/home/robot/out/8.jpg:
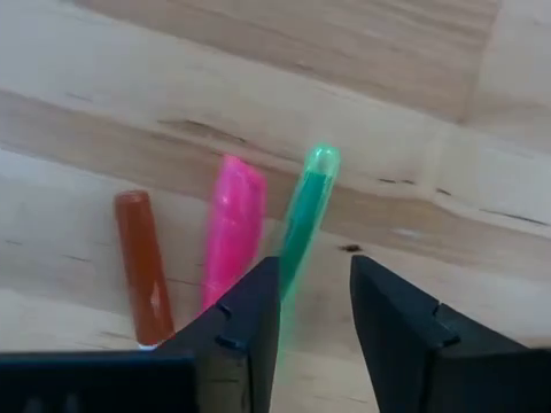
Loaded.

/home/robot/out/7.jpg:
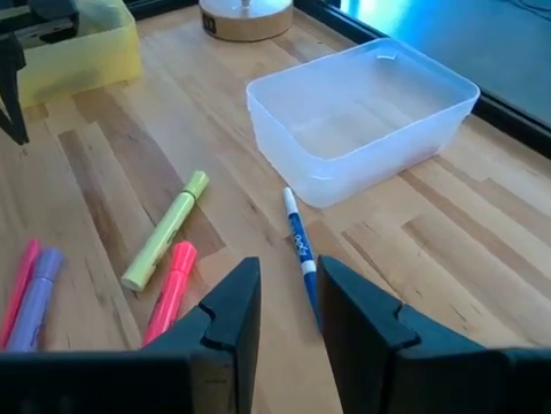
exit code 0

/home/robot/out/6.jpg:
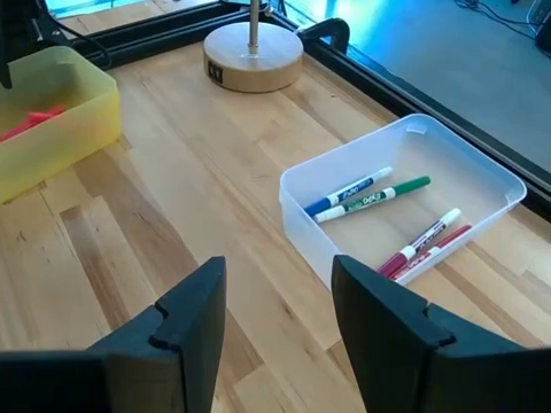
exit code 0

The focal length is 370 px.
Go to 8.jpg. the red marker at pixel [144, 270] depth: 11.3 cm
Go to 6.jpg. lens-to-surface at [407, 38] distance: 252.4 cm
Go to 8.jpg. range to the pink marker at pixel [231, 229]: 11.2 cm
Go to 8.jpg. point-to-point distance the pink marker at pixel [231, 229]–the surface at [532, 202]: 10.1 cm
